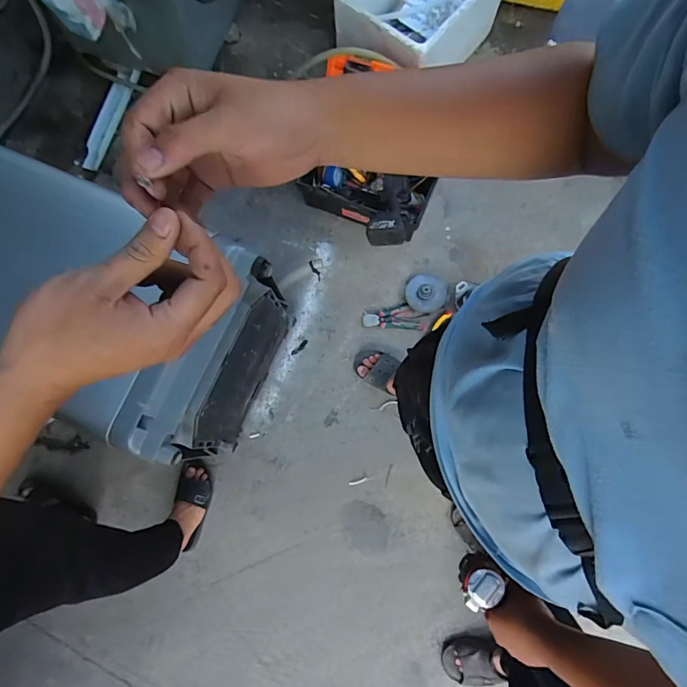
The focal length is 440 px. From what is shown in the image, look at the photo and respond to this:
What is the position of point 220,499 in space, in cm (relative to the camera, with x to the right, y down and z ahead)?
(-39.7, 50.4, 142.8)

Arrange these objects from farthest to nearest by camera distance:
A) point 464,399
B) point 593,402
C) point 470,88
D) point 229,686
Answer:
point 229,686 → point 464,399 → point 470,88 → point 593,402

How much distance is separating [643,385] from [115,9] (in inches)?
70.77

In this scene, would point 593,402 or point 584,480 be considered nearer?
point 593,402

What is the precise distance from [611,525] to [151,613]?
1560mm

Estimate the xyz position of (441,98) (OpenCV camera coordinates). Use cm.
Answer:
(7.6, -18.8, 33.9)

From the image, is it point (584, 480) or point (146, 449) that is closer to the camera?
point (584, 480)

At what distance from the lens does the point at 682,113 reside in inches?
7.86

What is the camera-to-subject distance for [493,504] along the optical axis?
380 mm

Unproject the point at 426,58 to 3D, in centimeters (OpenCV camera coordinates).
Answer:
(28.2, -96.5, 149.5)

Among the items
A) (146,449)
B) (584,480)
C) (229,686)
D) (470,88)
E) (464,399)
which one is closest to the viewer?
(584,480)

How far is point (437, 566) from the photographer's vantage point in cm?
136.4

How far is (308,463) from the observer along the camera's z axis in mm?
1468

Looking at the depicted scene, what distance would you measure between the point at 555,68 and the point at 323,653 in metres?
1.538

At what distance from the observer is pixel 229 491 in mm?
1436

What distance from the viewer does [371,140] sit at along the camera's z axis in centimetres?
33.5

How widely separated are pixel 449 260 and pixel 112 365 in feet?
4.709

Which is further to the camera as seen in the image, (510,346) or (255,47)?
(255,47)

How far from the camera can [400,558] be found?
1378mm

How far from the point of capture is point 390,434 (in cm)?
145.5

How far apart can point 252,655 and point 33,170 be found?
1464 mm

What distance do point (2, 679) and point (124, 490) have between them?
0.589 metres

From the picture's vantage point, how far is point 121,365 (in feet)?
0.871
